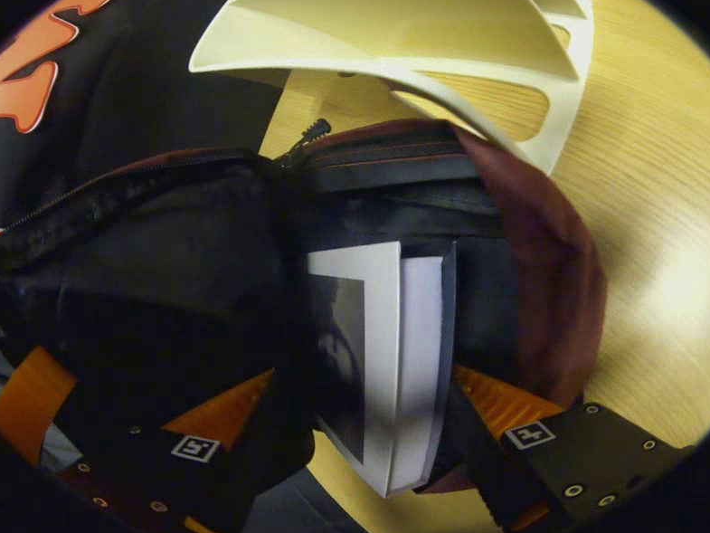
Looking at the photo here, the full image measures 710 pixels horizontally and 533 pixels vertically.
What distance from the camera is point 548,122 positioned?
0.13 metres

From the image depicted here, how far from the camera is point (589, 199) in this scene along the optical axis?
122mm

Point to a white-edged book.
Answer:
(390, 353)

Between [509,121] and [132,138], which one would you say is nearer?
[509,121]

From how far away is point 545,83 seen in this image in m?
0.12

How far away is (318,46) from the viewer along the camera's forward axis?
0.625 ft

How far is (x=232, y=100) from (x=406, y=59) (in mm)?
310

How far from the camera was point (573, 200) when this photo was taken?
13.0 cm

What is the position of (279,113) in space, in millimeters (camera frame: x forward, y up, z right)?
(424, 297, -128)

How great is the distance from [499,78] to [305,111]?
11.55 inches

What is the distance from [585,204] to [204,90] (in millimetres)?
492

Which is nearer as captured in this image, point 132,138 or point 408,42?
point 408,42

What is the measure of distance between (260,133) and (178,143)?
156 mm

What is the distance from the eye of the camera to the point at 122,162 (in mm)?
309

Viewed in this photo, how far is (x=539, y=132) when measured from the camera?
138 millimetres

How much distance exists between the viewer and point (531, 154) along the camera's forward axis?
0.15m

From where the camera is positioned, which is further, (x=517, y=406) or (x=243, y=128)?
(x=243, y=128)

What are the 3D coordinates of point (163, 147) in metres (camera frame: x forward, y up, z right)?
(0.346, 0.207, -0.300)
